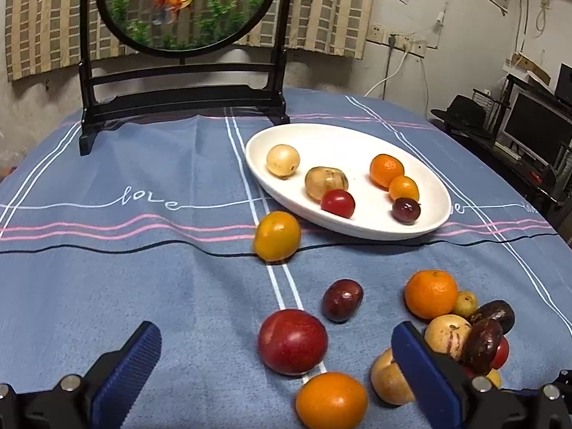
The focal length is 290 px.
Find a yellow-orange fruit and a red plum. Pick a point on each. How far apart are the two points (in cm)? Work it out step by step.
Yellow-orange fruit: at (276, 235), depth: about 23.0 cm
Red plum: at (292, 341), depth: about 15.3 cm
Offset across the image: about 6.1 cm
Depth offset = 23.0 - 15.3 = 7.7 cm
Distance = sqrt(offset across the image^2 + depth offset^2) = sqrt(6.1^2 + 7.7^2) = 9.8 cm
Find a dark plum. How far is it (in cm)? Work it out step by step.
Pixel: (342, 300)
Opposite edges: (328, 320), (354, 281)
Size in the image = sqrt((354 - 328)^2 + (320 - 281)^2) = 47 px
Real size: about 3.4 cm
Distance = focal length * real size / size in the image = 290 * 3.4 / 47 = 21.0 cm
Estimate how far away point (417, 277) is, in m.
0.208
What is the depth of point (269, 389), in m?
0.158
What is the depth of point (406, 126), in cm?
54.5
